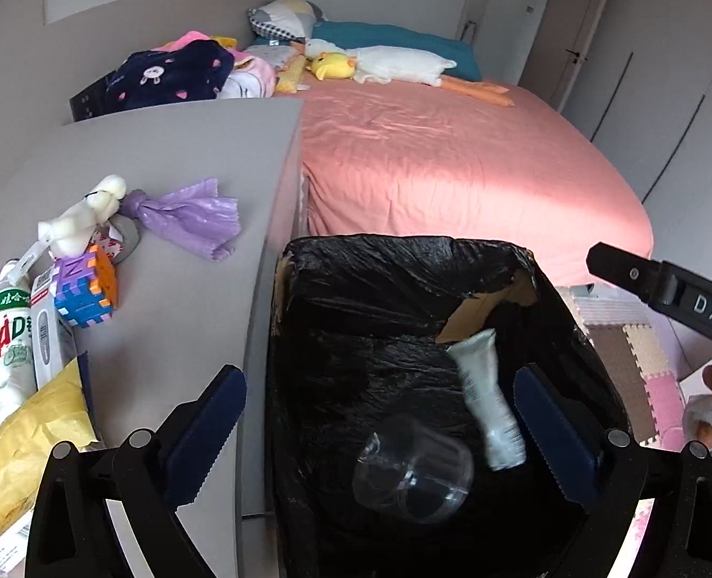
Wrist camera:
Query: The purple bag — depth in millimeters? A rough figure will do. Leave out the unit.
Result: 213
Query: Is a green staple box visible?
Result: No
Query: Find the black bag and give the pixel.
Result: (x=380, y=265)
Query: Determine whether the spot at pixel (x=153, y=148) is positioned at a distance of less than 130 millimeters from the camera.
Result: No
